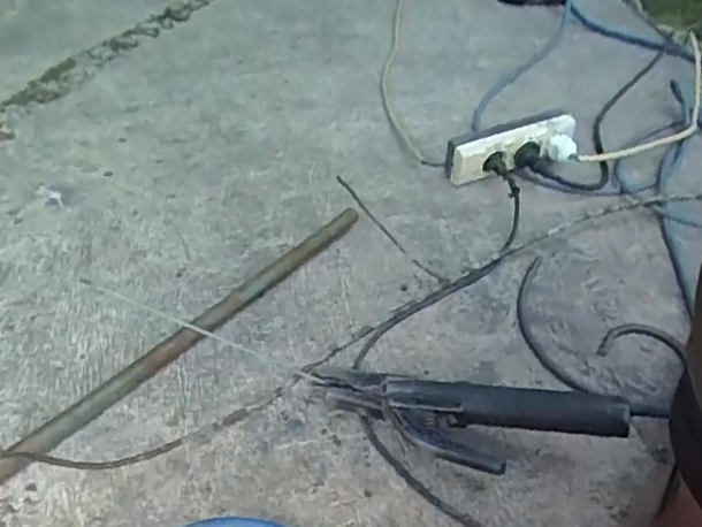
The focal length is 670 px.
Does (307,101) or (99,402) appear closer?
(99,402)

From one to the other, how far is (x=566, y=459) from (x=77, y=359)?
1.564ft

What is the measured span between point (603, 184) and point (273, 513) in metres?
0.684

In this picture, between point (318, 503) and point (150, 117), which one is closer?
point (318, 503)

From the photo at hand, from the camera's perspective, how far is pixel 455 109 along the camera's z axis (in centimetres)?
118.6

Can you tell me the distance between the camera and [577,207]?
3.006 ft

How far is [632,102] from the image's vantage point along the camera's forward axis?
1242mm

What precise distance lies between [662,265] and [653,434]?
278 millimetres

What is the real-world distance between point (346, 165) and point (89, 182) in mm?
367

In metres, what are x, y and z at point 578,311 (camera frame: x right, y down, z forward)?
(0.259, 0.054, 0.766)

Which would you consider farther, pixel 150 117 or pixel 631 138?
pixel 631 138

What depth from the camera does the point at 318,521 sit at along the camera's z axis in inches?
21.69

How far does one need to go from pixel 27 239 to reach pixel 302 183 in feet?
1.174

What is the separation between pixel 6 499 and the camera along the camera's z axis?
1.804 feet

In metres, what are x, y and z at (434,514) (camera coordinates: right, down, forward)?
(0.069, 0.209, 0.559)

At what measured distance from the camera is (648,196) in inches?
37.08

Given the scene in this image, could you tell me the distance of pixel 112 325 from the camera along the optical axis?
0.705 metres

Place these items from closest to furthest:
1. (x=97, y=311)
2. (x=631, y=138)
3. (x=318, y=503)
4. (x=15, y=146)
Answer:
(x=318, y=503)
(x=97, y=311)
(x=15, y=146)
(x=631, y=138)

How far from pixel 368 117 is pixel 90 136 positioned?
43.6 centimetres

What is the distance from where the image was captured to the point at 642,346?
0.725 m

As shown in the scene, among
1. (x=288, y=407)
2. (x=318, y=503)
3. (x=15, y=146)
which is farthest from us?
(x=15, y=146)

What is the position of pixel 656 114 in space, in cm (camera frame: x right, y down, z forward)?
(54.5, -26.6, 120.0)

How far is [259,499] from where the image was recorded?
56.2 centimetres
